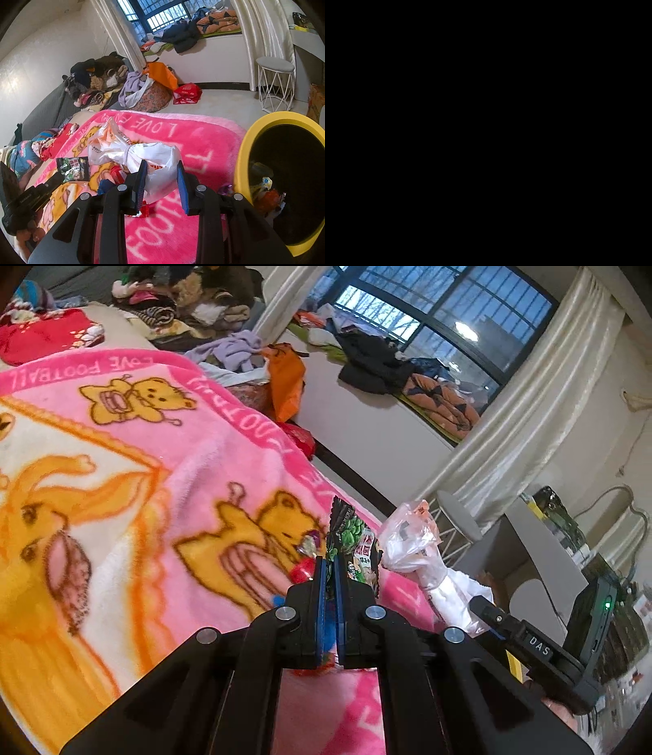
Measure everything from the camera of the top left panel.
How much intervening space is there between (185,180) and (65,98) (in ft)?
7.37

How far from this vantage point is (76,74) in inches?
50.45

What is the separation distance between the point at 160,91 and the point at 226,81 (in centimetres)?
81.0

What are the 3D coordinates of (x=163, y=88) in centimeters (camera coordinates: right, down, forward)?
(2.0, -55.5, 147.2)

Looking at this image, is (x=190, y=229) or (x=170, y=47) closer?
(x=190, y=229)

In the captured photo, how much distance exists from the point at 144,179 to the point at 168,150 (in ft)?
0.12

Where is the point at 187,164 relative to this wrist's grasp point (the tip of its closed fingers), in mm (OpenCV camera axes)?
(50, 25, 106)

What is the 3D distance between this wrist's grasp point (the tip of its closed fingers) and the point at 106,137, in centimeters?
10.0

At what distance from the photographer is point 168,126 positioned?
0.34 meters

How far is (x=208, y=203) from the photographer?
0.06 metres

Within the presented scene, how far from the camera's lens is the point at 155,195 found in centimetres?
10.8

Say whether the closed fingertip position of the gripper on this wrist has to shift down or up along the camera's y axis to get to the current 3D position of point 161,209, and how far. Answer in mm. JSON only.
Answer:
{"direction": "down", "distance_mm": 94}

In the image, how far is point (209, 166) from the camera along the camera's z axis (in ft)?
0.70

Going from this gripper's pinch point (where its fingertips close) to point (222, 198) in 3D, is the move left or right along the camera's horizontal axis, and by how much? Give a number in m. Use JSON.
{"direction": "right", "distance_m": 0.041}

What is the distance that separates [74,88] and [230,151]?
1871mm

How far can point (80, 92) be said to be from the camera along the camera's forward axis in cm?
137.2

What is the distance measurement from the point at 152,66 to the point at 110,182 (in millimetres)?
1401

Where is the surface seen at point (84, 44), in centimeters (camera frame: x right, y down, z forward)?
(-159.2, -181.5, 169.0)

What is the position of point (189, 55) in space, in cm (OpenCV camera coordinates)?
(33.1, -92.2, 125.2)

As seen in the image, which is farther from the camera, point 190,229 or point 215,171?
point 215,171

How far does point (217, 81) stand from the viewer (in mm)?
1301

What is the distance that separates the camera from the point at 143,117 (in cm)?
42.9

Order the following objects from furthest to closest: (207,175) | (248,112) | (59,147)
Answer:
1. (248,112)
2. (59,147)
3. (207,175)

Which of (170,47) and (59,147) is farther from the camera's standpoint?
(170,47)

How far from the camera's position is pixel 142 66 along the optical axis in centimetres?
165.6

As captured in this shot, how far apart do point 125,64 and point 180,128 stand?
1.78m

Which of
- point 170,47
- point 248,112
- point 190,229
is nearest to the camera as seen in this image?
point 190,229
